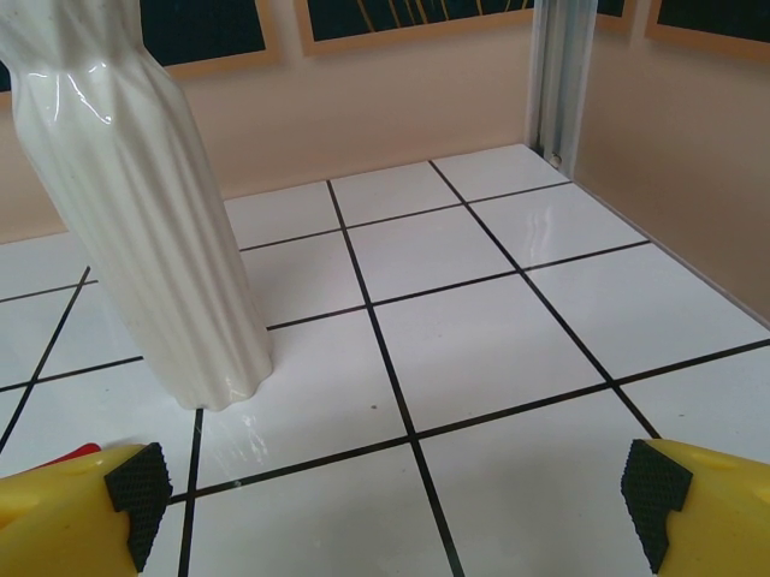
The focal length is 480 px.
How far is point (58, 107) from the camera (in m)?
0.152
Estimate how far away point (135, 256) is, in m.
0.184
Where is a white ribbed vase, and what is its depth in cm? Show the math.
Pixel: (143, 204)
Edge pixels: (67, 226), (208, 159)
Span in the image = √((208 - 67)² + (226 - 159)²) = 156 px
True span ≈ 5.7 cm
Depth = focal length × true span / span in the image = 480 × 5.7 / 156 = 17.5 cm
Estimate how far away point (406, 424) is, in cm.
22.2
